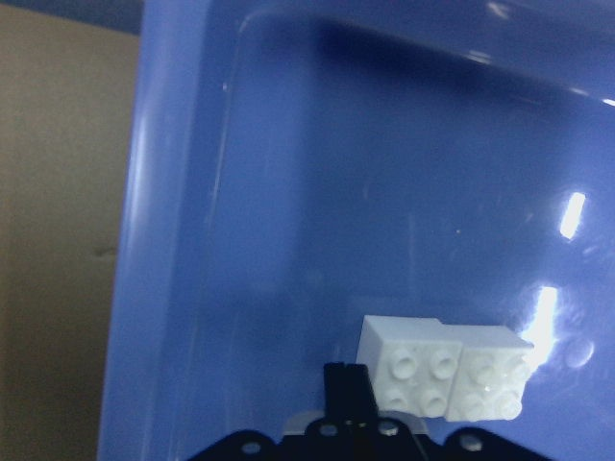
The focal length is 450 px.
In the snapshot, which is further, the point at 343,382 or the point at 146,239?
the point at 343,382

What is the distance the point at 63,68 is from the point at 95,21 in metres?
0.016

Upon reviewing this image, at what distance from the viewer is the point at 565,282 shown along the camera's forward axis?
7.46 inches

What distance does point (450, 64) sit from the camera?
151 millimetres

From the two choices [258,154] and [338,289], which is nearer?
[258,154]

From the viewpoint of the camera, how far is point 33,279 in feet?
0.457

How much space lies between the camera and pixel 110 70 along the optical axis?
0.129 m

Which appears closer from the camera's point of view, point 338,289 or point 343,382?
point 343,382

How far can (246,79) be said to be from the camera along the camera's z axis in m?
0.137

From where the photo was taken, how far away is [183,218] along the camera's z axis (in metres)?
0.121

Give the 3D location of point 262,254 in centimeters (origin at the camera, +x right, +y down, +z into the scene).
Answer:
(-1.6, 0.8, 15.4)

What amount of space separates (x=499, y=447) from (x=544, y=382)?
0.120 metres

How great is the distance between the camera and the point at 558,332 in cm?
19.6

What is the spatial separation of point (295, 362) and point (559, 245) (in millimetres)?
118

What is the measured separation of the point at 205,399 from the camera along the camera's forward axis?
0.535 ft

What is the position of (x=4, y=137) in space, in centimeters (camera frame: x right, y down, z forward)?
(-8.8, -2.7, 12.7)

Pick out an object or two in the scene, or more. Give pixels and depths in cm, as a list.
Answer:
- blocks (446,370): 16.2 cm

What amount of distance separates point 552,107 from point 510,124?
0.058 feet
